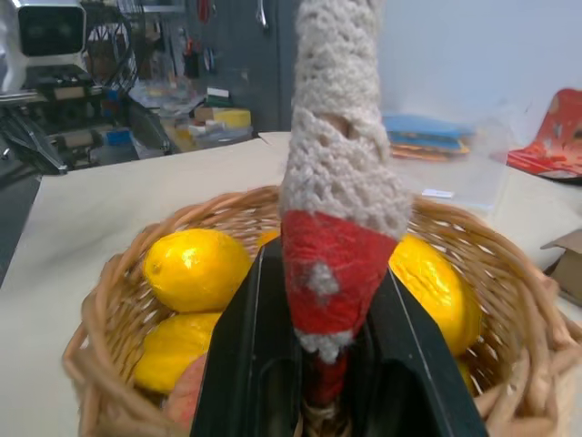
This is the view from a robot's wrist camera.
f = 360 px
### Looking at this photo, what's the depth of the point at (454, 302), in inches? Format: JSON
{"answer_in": 6.6}

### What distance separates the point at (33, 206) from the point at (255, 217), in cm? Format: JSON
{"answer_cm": 42.4}

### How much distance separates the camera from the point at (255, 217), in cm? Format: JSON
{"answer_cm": 25.0}

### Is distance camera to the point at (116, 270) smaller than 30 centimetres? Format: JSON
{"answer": true}

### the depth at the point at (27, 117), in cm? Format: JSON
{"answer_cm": 21.8}

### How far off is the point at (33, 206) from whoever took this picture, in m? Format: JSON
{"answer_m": 0.504}

